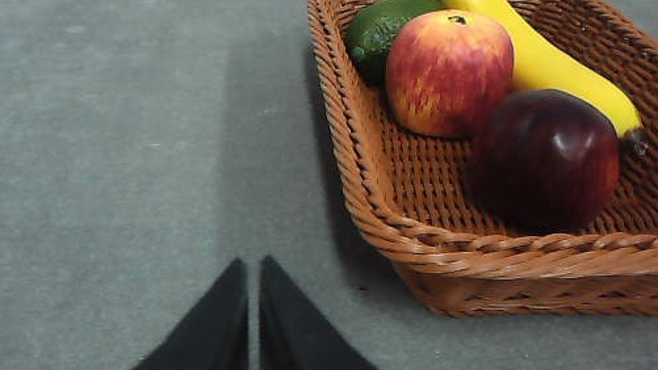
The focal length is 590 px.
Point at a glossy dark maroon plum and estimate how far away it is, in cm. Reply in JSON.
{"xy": [543, 164], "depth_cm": 24.7}
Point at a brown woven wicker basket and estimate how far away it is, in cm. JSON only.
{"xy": [468, 263], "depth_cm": 20.4}
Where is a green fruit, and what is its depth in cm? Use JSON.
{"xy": [371, 33], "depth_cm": 38.6}
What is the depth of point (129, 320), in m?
0.255
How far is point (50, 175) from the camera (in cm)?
34.1
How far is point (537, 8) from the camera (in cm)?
43.7
